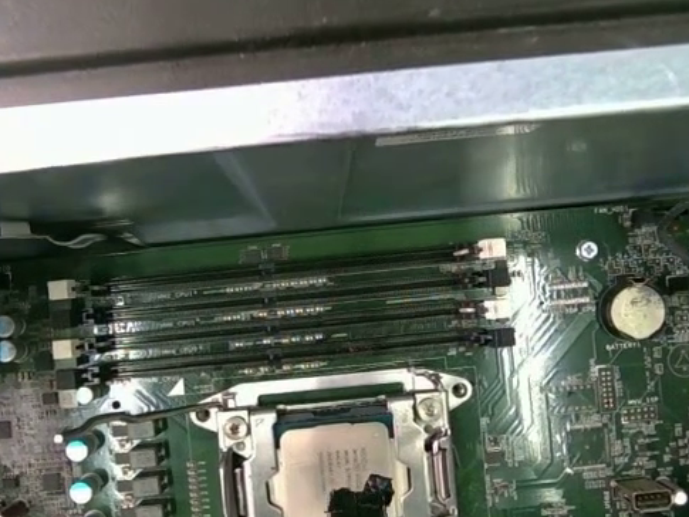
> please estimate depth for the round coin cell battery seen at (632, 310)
Maybe 20.7cm.
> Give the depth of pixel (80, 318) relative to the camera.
About 19.1cm from the camera.
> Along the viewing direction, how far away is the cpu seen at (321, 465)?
19.6cm or so.
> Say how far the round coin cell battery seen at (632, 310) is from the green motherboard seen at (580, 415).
Estimated: 4.3cm.
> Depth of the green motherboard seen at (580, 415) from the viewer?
Approximately 20.9cm.
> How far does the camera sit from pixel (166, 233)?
I'd estimate 19.3cm.
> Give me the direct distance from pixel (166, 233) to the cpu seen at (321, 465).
9.8cm or so.
